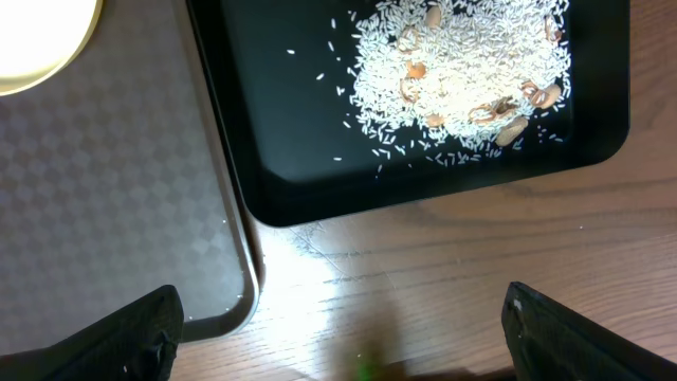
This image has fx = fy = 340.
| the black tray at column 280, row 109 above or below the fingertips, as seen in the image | Above |
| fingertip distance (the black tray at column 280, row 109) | 20 cm |
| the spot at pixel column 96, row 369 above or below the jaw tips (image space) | Below |
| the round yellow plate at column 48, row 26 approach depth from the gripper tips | 19 cm |
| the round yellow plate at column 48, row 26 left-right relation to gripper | Left |
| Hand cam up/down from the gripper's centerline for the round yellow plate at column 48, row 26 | Up |
